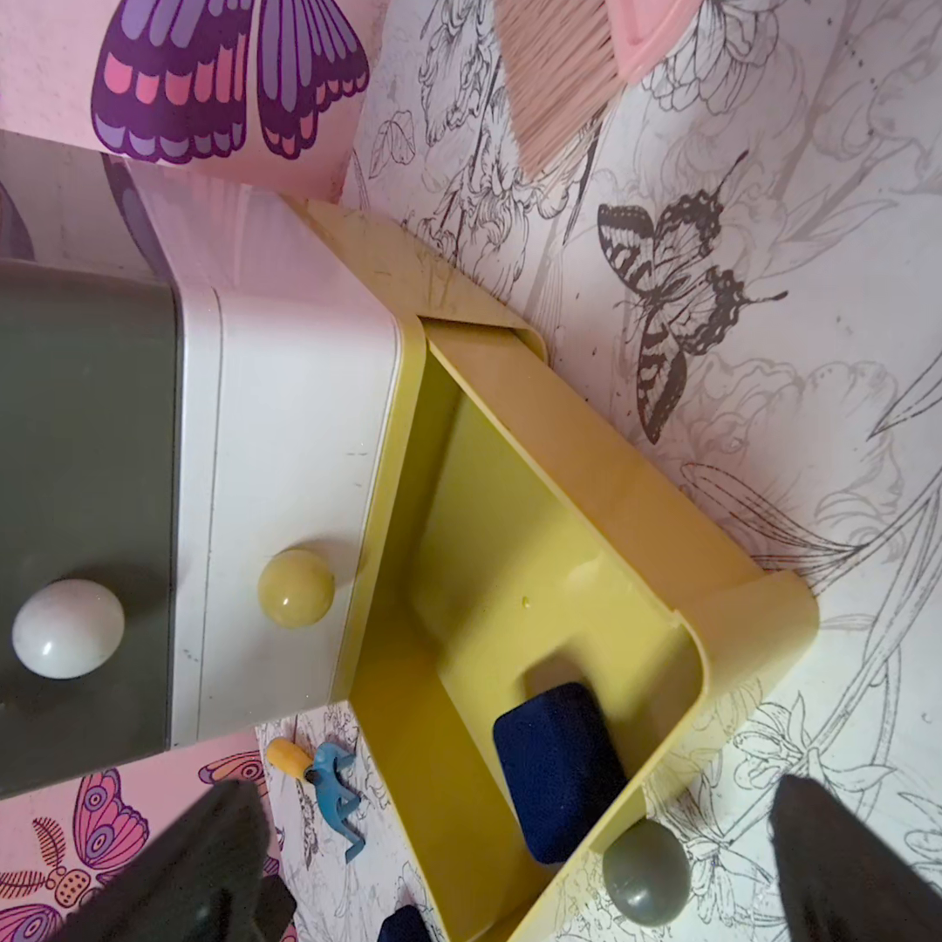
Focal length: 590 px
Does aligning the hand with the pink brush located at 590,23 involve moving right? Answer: Yes
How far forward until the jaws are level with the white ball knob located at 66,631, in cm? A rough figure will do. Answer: 8
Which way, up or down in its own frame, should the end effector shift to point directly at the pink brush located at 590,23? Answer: up
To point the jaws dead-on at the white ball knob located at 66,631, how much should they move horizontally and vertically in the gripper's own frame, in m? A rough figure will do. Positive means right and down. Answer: [-0.14, 0.03]
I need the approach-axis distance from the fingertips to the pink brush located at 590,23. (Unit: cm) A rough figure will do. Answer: 21
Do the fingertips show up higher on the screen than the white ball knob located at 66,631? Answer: No
